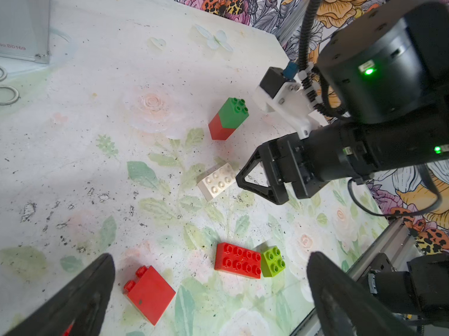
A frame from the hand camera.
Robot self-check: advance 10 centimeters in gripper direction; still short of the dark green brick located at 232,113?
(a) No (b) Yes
(b) Yes
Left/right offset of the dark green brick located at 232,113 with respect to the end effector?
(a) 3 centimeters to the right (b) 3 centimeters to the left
(a) 3 centimeters to the right
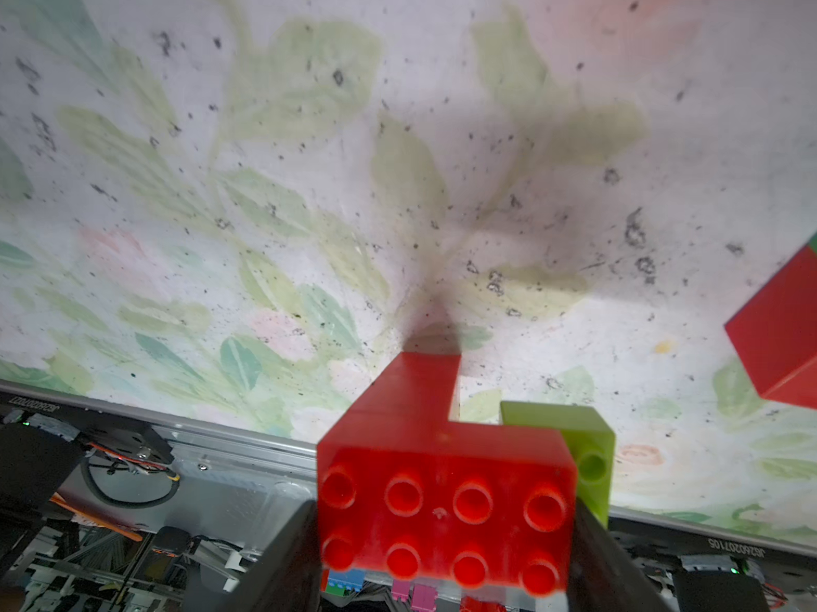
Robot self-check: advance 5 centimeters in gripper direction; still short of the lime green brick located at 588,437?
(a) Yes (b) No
(b) No
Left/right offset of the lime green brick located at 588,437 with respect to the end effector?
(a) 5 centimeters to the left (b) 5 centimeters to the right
(b) 5 centimeters to the right
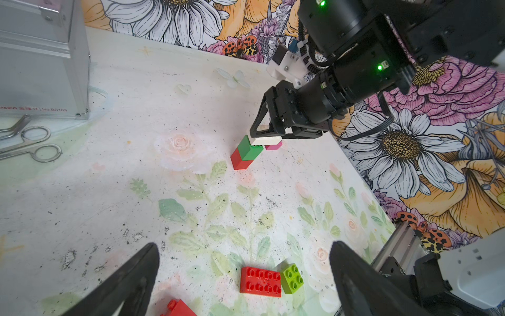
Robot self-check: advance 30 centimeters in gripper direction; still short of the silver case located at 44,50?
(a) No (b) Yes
(a) No
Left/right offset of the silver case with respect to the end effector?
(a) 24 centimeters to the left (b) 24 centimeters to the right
(a) 24 centimeters to the left
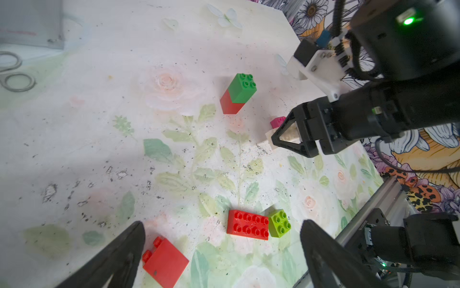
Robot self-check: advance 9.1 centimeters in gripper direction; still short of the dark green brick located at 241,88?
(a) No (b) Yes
(b) Yes
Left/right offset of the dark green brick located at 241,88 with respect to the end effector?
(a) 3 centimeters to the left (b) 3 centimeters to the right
(b) 3 centimeters to the right
